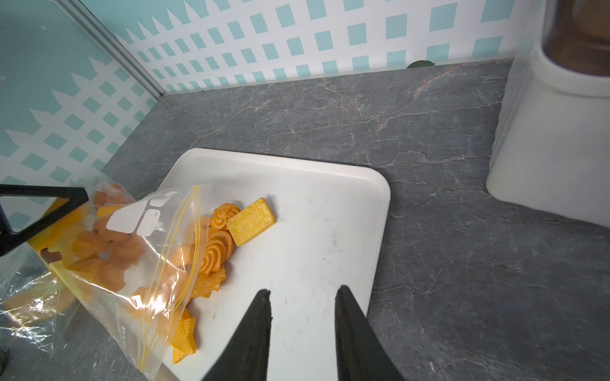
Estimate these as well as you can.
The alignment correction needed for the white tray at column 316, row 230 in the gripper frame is 2 cm to the right and 7 cm down.
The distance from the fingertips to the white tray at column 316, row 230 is 15 cm.
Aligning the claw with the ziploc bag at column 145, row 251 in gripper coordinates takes 17 cm to the left and 8 cm down.
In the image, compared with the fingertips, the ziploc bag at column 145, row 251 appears higher.
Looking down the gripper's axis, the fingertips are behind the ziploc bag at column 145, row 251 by 11 cm.
